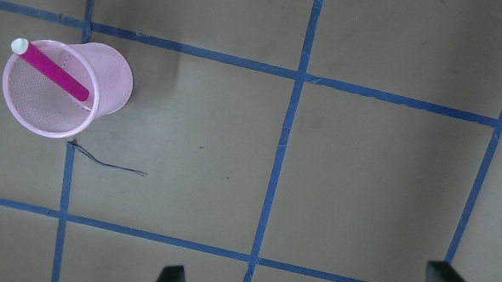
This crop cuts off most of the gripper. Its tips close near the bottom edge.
### Should the jaws be shifted right to match up with the pink pen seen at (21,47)? Format: JSON
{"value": false}

### How far forward, along the gripper's axis, is the pink pen from the tips of the jaws? [mm] Format: JSON
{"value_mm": 188}

